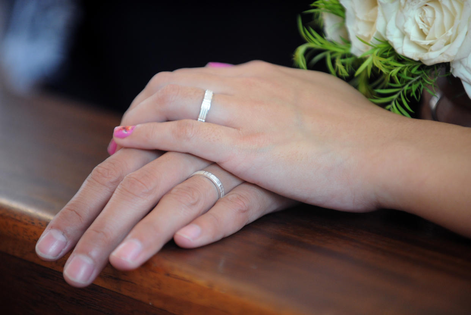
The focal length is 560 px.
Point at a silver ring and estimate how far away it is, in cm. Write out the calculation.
Position in the image: (213, 180)
Endpoints: (198, 170), (223, 191)
Span in the image = √((223 − 198)² + (191 − 170)²) = 33 px
Physical span ≈ 2.0 cm
Depth = focal length × physical span / span in the image = 560 × 2.0 / 33 = 33.9 cm
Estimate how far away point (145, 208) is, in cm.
31.9
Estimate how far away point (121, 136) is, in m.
0.358
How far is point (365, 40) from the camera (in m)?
0.381
